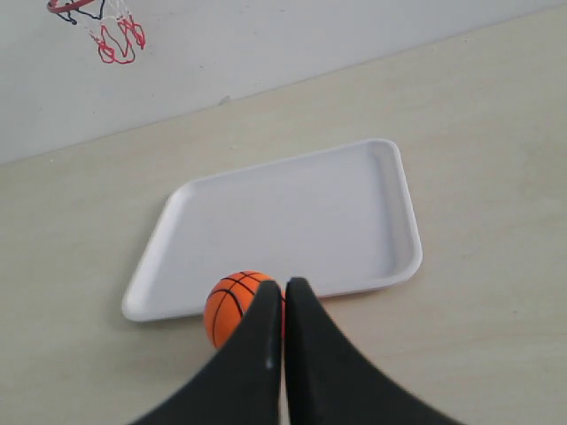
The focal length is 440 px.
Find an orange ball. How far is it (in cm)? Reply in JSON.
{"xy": [229, 300], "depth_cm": 28.1}
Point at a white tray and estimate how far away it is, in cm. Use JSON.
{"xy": [325, 217], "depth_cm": 40.7}
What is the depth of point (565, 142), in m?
0.379
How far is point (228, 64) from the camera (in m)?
0.657
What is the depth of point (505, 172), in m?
0.376
